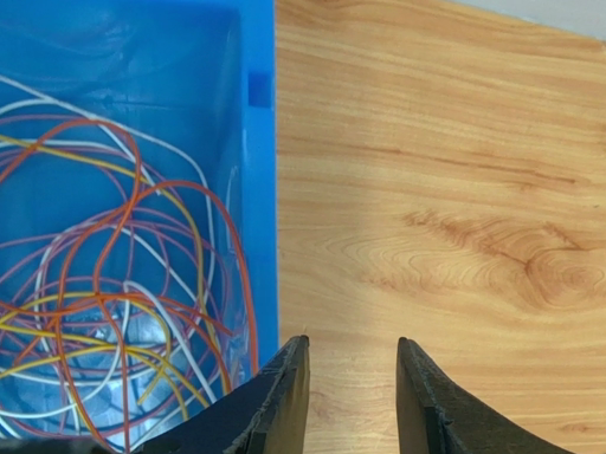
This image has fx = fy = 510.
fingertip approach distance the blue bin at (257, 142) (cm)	5.7
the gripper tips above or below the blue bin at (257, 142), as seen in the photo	below
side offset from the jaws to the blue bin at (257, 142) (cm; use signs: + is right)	-3.1
